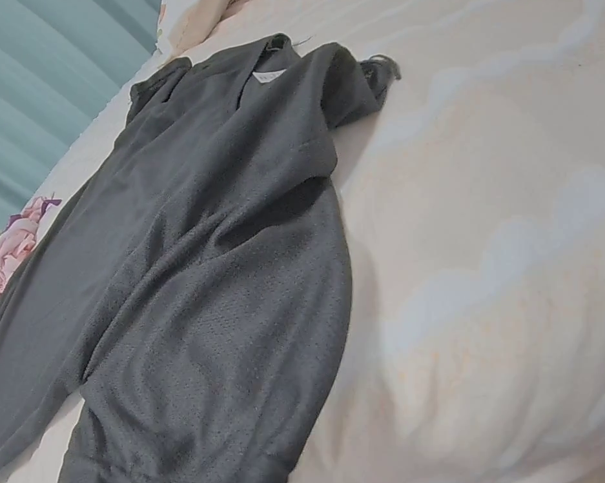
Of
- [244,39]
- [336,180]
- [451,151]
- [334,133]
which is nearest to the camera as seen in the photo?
[451,151]

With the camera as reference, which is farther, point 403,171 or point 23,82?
point 23,82

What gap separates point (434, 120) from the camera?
13.6cm

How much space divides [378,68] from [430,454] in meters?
0.169

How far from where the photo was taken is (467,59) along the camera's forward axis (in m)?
0.154

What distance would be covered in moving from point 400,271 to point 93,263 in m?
0.258

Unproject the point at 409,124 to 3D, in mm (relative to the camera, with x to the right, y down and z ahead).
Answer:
(45, -50, 142)

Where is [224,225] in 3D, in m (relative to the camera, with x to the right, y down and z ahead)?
(-0.034, -0.008, 0.146)

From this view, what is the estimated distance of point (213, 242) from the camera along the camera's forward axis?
146mm

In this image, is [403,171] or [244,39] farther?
[244,39]

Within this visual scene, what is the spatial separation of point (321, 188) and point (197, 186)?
5.8 cm

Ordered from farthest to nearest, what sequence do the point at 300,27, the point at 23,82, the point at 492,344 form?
1. the point at 23,82
2. the point at 300,27
3. the point at 492,344

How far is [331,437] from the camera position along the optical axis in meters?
0.088

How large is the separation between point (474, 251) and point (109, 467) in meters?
0.155

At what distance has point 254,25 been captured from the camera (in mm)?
467

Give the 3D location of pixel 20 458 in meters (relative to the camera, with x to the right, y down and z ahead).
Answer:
(-0.208, 0.151, 0.156)

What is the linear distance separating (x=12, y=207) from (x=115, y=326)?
202.0 cm

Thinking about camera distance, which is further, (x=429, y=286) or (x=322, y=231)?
(x=322, y=231)

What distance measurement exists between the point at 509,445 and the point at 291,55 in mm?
296

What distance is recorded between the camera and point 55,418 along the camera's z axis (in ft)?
0.511

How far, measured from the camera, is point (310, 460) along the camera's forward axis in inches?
3.56

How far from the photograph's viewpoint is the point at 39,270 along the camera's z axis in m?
0.338

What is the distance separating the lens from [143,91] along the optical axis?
41.4cm
